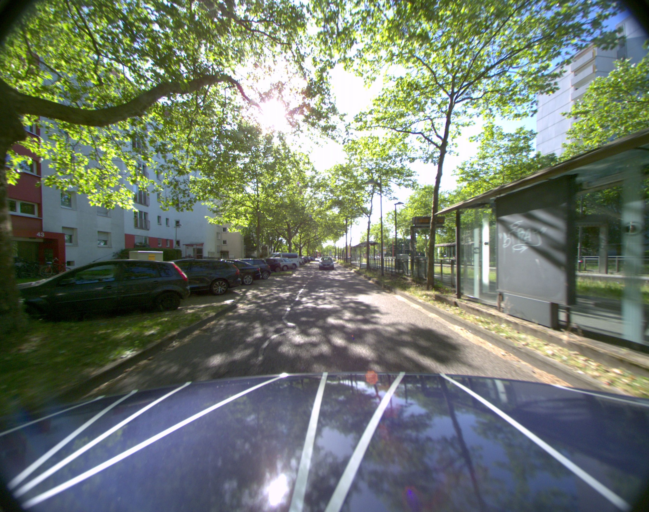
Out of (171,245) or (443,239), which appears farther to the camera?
(443,239)

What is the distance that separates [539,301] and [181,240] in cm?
3620

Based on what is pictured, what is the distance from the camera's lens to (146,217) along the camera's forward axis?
26.1m

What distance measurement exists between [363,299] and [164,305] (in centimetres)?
631

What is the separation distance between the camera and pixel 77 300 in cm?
509

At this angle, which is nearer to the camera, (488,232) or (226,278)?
(488,232)

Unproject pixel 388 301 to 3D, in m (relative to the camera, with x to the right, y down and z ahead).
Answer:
(2.25, 1.54, 8.13)

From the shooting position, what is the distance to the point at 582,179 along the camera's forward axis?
155 inches

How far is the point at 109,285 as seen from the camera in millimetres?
6504

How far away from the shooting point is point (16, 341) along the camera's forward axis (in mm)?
3562

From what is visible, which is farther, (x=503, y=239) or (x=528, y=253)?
(x=503, y=239)

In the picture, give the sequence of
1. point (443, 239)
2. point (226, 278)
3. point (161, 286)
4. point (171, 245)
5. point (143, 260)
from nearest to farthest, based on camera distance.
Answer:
point (161, 286) → point (226, 278) → point (143, 260) → point (171, 245) → point (443, 239)

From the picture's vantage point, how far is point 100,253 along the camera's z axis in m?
19.7

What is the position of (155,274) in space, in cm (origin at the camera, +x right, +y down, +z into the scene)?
(-462, 42, 616)

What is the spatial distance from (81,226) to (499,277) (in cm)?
2665

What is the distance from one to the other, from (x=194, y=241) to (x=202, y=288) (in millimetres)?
26496

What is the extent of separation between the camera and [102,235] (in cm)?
2021

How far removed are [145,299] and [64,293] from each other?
140 centimetres

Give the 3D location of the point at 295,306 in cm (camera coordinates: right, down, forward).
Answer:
(-105, 163, 776)

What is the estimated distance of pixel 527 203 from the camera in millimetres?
3783

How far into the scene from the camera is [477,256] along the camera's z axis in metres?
5.13

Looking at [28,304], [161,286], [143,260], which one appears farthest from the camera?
[143,260]

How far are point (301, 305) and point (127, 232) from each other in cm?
2467
